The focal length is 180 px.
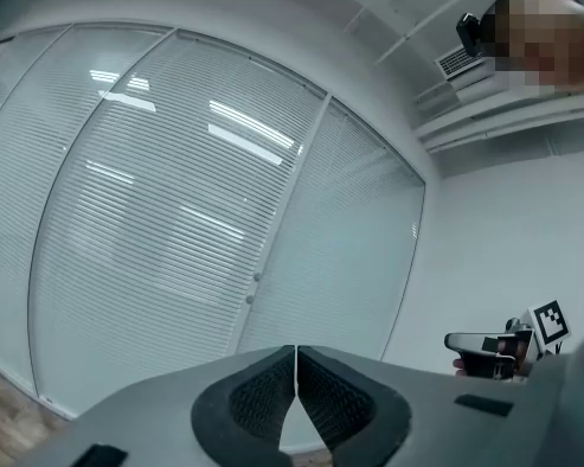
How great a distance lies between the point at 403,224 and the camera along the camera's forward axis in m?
1.288

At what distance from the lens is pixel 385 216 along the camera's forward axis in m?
1.205

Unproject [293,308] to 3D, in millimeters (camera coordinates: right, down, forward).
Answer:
(6, 390, 870)

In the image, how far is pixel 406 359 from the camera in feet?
3.338

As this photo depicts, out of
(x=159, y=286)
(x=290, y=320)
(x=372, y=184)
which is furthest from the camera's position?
(x=372, y=184)

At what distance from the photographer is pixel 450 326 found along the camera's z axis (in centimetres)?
93.7

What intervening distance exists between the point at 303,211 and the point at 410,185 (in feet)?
3.600

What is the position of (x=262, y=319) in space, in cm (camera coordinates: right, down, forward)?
(-14.7, 41.8, 80.2)

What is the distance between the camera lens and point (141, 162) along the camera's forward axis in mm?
654

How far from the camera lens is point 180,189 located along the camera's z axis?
72.1cm

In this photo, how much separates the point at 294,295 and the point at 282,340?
25.2 centimetres

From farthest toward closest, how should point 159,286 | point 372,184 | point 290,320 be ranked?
1. point 372,184
2. point 290,320
3. point 159,286

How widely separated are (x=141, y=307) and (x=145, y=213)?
1.331ft

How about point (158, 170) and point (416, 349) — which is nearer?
point (158, 170)

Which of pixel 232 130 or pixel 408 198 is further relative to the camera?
pixel 408 198

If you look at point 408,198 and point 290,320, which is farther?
point 408,198

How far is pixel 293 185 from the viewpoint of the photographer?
91.9 cm

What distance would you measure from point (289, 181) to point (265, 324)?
73.1 centimetres

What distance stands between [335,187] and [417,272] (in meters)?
1.022

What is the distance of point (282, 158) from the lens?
0.927m

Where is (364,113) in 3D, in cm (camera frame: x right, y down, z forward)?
(54.2, -93.7, 121.3)

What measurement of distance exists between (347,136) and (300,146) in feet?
1.313

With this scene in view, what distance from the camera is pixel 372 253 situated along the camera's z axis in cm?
112.3
